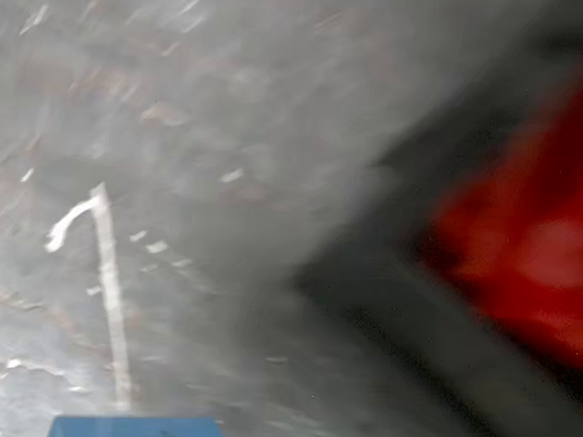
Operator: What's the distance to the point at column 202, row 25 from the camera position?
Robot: That's 7.4 in.
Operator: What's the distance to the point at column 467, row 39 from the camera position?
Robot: That's 8.2 in.
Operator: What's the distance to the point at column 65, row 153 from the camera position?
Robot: That's 6.6 in.
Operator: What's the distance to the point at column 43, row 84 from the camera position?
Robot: That's 6.7 in.
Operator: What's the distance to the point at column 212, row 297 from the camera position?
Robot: That's 6.8 in.
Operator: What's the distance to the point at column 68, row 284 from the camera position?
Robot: That's 6.3 in.
